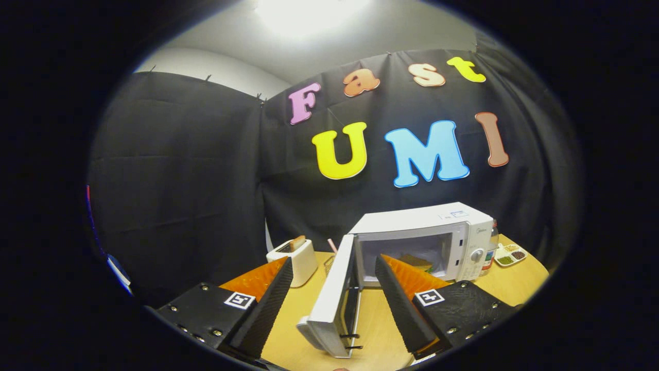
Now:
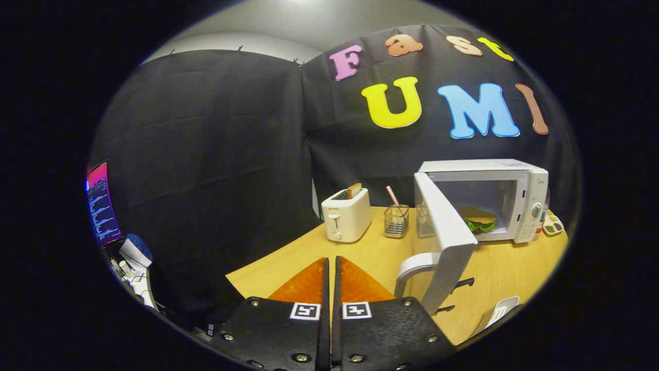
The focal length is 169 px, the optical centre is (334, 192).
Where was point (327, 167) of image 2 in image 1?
[279, 214]
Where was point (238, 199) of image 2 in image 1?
[195, 241]
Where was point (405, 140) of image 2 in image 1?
[351, 190]
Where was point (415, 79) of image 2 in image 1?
[364, 125]
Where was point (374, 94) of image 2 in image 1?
[323, 142]
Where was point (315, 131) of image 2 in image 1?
[268, 177]
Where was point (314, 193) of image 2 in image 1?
[268, 237]
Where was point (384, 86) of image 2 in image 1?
[333, 133]
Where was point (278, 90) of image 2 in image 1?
[236, 133]
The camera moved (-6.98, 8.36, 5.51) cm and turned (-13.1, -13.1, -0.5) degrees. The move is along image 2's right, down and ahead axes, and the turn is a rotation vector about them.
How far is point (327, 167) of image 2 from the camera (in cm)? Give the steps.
Match in image 1: (279, 214)
Lens distortion: small
Without the rotation = (279, 214) rotated by (13.1, 13.1, 0.5) degrees = (320, 175)
Shift in y = 175 - 167 = 8 px, too small to triangulate
Depth by eye ≈ 103.8 cm
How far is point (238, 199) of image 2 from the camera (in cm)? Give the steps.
Match in image 1: (195, 241)
Lens distortion: too large to triangulate
Depth by eye ≈ 75.2 cm
